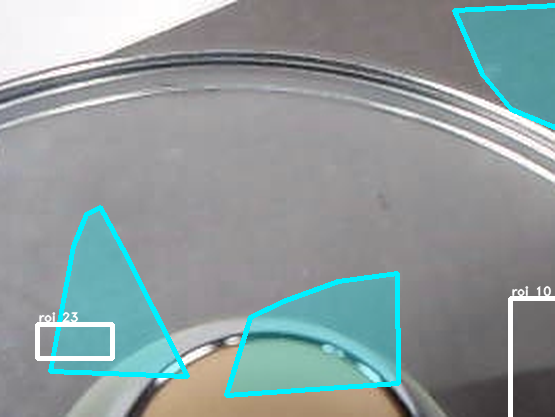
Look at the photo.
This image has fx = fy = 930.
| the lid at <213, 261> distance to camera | 26.8 in |
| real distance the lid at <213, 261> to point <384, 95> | 19.4 in |
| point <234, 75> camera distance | 7.7 in |
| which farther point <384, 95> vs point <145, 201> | point <145, 201> |
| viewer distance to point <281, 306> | 24.7 in |
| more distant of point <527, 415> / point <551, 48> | point <551, 48> |
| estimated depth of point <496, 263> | 22.9 in |
